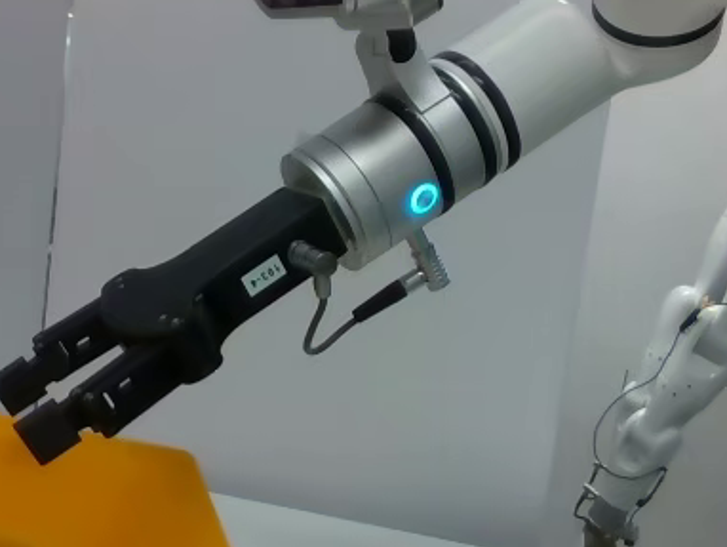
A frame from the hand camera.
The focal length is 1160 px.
From the camera's viewpoint, is the spot at pixel (134, 222) closer in than the spot at pixel (469, 121)?
[A] Yes
[B] No
[B] No
Quick one: depth of the spot at pixel (101, 454)?
[A] 82 cm
[B] 137 cm
[C] 49 cm
[C] 49 cm
For this image, determine the depth of the spot at pixel (151, 433).
[A] 89 cm
[B] 182 cm
[A] 89 cm
Which is closer to where the photo was taken from, the spot at pixel (672, 302) or the spot at pixel (179, 399)?
[A] the spot at pixel (672, 302)
[B] the spot at pixel (179, 399)
[B] the spot at pixel (179, 399)
